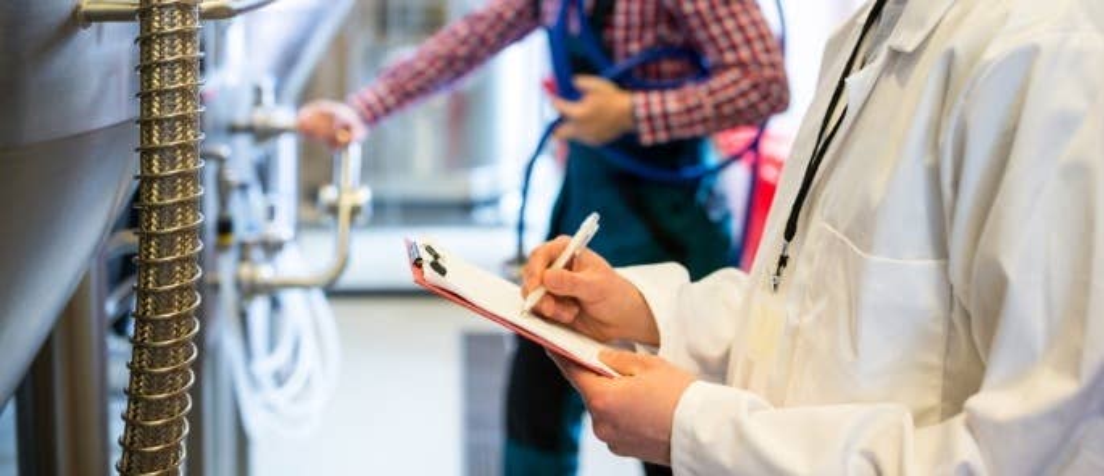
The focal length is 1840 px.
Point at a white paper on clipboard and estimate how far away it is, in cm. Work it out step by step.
Position in the image: (500, 304)
Edges: (408, 250), (618, 373)
Size in the image = √((618 - 408)² + (373 - 250)²) = 243 px
Actual size ≈ 25.5 cm
Distance = focal length · actual size / size in the image = 1840 · 25.5 / 243 = 193.1 cm
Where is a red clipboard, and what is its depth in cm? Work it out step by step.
Position in the image: (492, 315)
Edges: (406, 252), (616, 376)
Size in the image = √((616 - 406)² + (376 - 252)²) = 244 px
Actual size ≈ 25.0 cm
Distance = focal length · actual size / size in the image = 1840 · 25.0 / 244 = 188.5 cm
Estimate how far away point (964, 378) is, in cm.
179.9
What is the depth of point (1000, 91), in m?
1.684
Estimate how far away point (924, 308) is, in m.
1.773
